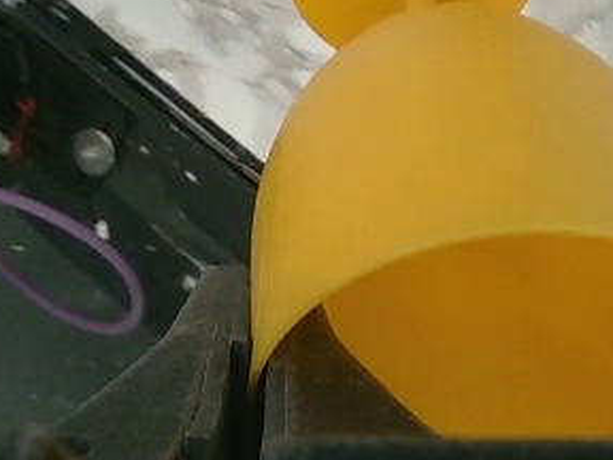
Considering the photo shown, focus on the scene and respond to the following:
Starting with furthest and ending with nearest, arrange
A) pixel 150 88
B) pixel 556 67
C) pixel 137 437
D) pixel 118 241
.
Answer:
1. pixel 118 241
2. pixel 150 88
3. pixel 556 67
4. pixel 137 437

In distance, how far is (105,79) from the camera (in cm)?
50.2

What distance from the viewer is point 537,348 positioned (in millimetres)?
155

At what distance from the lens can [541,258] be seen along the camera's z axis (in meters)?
0.16

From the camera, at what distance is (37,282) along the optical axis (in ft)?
1.86

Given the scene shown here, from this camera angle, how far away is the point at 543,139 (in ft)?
0.35

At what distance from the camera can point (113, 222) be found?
528 mm

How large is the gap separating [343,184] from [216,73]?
14.80 inches

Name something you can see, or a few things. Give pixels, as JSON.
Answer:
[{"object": "orange wine glass", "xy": [503, 194]}]

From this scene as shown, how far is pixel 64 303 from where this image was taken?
1.843 feet

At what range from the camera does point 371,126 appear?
4.61 inches

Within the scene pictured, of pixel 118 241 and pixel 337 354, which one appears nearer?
pixel 337 354

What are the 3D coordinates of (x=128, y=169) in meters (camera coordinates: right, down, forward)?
(-0.110, -0.038, 0.513)

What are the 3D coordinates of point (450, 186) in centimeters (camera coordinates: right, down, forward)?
(1.7, -0.5, 10.0)

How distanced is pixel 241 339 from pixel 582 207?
0.145 feet

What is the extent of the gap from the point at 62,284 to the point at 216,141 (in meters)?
0.16

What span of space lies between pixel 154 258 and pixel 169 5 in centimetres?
15.6

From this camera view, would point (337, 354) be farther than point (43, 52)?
No
